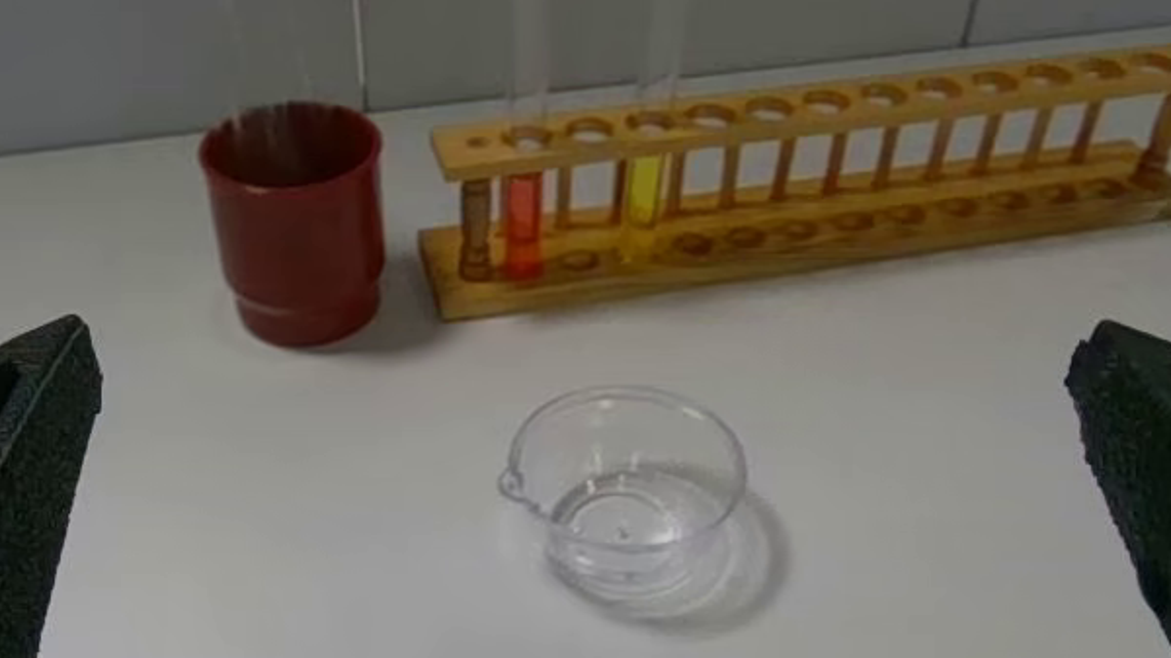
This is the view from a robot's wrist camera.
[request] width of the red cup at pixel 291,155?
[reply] 0.074 m
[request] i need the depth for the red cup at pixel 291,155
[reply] 0.592 m
